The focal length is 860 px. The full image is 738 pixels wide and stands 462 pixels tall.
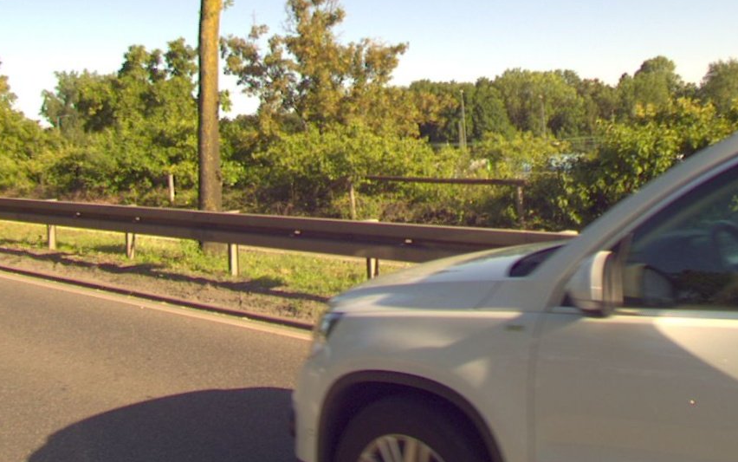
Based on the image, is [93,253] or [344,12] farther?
[344,12]

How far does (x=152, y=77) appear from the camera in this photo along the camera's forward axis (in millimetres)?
29822

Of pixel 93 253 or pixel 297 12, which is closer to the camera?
pixel 93 253

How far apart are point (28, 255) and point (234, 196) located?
4.56 metres

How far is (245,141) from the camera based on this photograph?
18813 millimetres

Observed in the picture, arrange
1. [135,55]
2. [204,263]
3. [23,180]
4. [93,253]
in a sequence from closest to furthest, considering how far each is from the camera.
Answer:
[204,263], [93,253], [23,180], [135,55]

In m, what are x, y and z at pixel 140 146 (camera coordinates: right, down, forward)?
(-4.97, -1.76, 18.50)

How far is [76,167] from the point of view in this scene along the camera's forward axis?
20.4 m

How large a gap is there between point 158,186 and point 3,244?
5.34 meters

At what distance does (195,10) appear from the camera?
1003 cm

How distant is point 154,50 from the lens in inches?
1198

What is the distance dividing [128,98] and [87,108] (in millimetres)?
2684

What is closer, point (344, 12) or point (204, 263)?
point (204, 263)

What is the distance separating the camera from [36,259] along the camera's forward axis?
10.9 metres

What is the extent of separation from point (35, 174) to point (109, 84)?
891 cm

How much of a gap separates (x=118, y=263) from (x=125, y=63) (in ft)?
71.5

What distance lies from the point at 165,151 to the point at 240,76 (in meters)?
2.24

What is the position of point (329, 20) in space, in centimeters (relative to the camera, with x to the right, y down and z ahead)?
(-94, -440, 1829)

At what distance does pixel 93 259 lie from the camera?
1037 cm

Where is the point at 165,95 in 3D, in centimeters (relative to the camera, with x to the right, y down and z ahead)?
(-666, -422, 2752)

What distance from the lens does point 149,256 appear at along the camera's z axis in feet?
34.3

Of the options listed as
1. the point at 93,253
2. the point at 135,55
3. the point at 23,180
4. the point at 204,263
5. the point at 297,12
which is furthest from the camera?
the point at 135,55

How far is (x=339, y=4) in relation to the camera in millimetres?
18287
